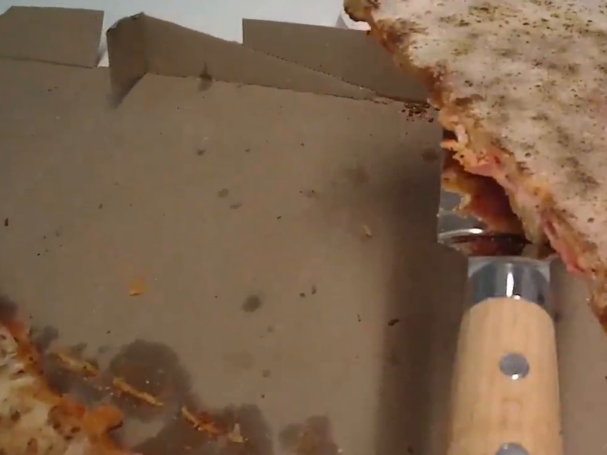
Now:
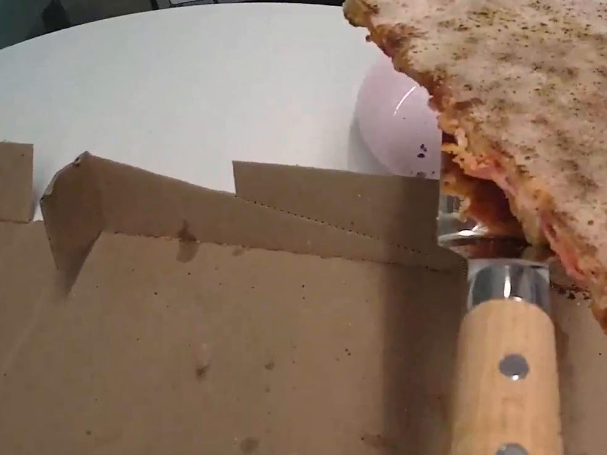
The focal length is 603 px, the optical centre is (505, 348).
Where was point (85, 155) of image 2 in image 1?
[140, 14]
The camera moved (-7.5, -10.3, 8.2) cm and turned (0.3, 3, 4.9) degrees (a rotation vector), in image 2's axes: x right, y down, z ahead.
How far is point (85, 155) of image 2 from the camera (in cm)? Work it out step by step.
Same point in image 1: (140, 14)
Lens distortion: too large to triangulate
Estimated depth ≈ 26.1 cm
